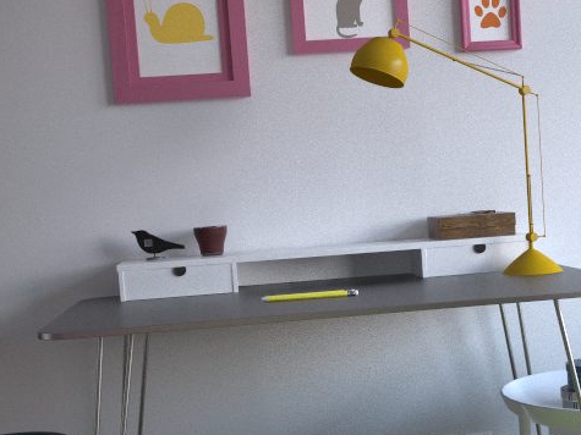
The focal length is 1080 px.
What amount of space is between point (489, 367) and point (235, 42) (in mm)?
1182

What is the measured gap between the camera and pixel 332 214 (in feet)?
10.1

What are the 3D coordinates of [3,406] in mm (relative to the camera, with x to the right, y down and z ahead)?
(-803, 530, 3049)

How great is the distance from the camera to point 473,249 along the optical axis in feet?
9.57

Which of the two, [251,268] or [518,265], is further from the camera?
[251,268]

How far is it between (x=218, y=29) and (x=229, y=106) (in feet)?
0.70

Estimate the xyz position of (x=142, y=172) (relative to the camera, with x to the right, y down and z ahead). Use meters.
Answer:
(-0.41, -0.12, 3.06)

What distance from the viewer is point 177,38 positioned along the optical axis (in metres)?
3.05

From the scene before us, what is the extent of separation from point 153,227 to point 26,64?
0.56 m

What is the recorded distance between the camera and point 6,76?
3.03m

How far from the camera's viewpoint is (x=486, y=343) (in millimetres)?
3128

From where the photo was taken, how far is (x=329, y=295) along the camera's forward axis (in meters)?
2.57

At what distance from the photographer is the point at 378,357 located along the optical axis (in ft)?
10.2

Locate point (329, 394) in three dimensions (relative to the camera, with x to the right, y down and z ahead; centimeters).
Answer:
(11, 51, 310)

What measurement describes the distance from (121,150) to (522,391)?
50.7 inches

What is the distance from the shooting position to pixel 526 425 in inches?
101

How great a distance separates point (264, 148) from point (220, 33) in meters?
0.34

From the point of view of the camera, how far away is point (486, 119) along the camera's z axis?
3.11m

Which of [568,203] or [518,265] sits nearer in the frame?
[518,265]

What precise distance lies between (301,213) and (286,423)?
0.61m

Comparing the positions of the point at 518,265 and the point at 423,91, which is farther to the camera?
the point at 423,91
